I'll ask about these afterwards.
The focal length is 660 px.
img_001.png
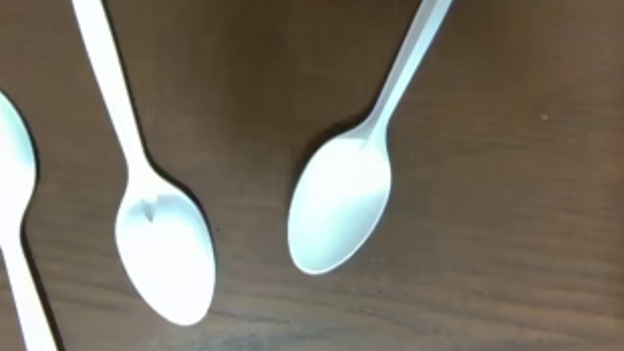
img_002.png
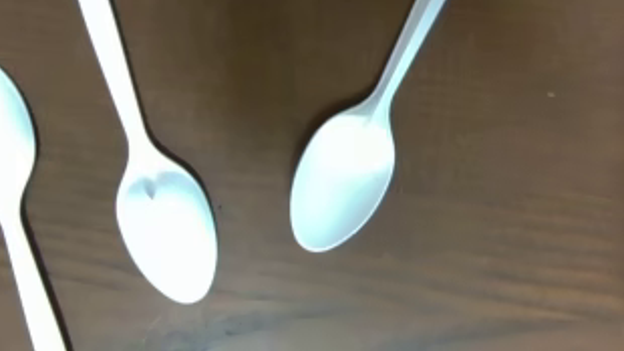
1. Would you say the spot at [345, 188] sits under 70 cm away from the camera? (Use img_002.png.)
yes
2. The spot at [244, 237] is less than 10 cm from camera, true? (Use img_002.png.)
no
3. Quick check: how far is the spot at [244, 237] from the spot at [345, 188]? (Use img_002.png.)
approx. 4.7 cm
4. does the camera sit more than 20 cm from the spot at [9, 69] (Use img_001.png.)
yes
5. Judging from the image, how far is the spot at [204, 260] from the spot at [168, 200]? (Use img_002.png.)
approx. 2.9 cm
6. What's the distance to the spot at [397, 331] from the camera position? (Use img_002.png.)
approx. 28.2 cm
